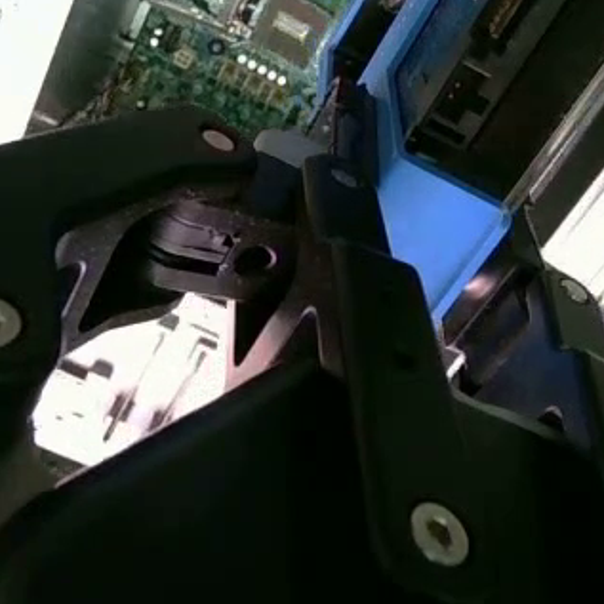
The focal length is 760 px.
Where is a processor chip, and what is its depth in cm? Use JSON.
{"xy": [290, 27], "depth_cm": 48.9}
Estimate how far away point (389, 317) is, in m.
0.088
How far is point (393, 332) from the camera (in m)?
0.086
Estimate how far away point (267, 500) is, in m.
0.069
